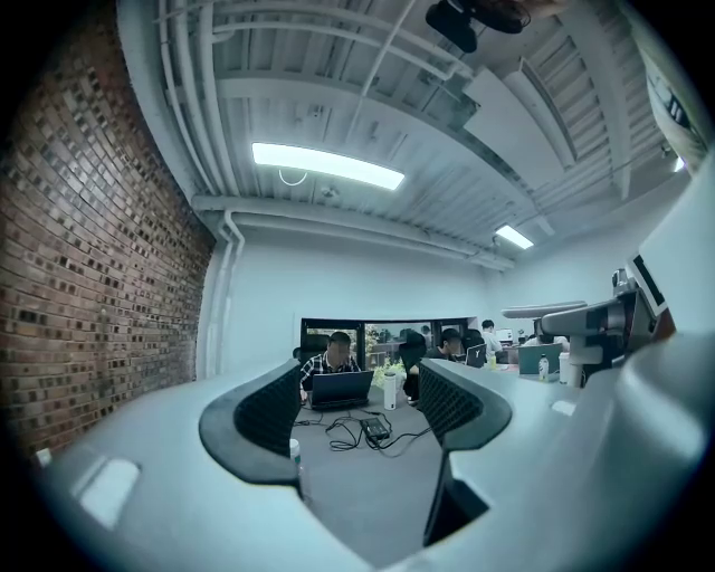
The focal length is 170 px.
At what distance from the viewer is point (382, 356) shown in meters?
2.520

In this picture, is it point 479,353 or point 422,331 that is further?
point 422,331

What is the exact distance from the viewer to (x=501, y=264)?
9.432ft

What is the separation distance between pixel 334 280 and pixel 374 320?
2.720ft

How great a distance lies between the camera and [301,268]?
89.40 inches

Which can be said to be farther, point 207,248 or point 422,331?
point 422,331

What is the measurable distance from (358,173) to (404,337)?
2495mm

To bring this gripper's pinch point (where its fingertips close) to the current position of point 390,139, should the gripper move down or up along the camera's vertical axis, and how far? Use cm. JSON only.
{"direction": "up", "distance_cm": 144.6}

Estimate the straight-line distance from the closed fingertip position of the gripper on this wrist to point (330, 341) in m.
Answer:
1.246

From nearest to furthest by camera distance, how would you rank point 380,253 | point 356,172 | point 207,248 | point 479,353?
point 356,172 < point 479,353 < point 207,248 < point 380,253

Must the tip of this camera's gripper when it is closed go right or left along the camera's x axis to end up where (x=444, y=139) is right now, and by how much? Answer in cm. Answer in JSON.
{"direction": "right", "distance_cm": 67.0}

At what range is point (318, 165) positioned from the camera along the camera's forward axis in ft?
3.508

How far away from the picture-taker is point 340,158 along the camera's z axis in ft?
3.326

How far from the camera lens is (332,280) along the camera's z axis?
2384mm

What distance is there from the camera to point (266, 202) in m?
1.566

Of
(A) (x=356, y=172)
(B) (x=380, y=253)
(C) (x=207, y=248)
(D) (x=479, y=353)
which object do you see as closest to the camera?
(A) (x=356, y=172)

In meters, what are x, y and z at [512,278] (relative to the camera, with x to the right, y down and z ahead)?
(3.430, -0.097, 3.030)

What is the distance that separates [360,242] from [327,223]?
81.0 cm

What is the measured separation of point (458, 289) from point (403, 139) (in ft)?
9.725

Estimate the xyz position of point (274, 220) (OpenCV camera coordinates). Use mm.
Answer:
(-1001, -732, 1781)

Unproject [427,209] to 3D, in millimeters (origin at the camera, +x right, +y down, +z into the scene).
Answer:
(1033, -1129, 2358)

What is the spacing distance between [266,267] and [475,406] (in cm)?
244.9

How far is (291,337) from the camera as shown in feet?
6.565

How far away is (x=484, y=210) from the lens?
7.261 ft

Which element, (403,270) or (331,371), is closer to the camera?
(331,371)

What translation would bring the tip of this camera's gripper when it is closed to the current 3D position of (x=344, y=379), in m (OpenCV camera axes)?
(-0.092, 0.482, 0.748)

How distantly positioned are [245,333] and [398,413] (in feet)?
6.337
